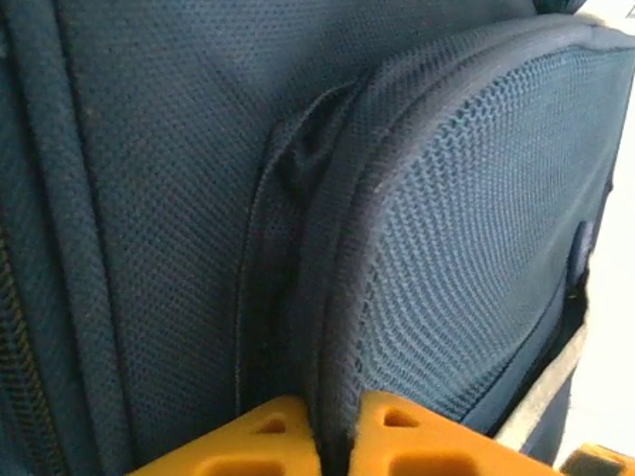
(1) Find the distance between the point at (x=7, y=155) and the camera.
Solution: 6.5 cm.
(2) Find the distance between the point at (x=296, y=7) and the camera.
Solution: 8.2 cm.
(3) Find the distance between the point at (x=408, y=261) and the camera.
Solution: 9.0 cm.
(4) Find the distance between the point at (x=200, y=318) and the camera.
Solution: 8.6 cm.
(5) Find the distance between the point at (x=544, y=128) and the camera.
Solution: 12.0 cm.
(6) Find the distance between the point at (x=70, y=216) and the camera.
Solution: 6.8 cm.
